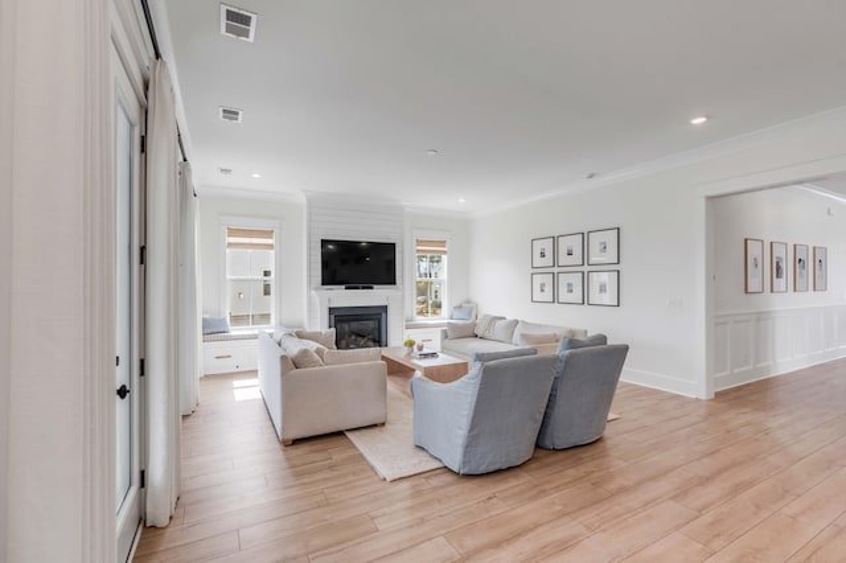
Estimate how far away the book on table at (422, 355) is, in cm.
493.0
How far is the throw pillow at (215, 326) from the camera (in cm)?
607.8
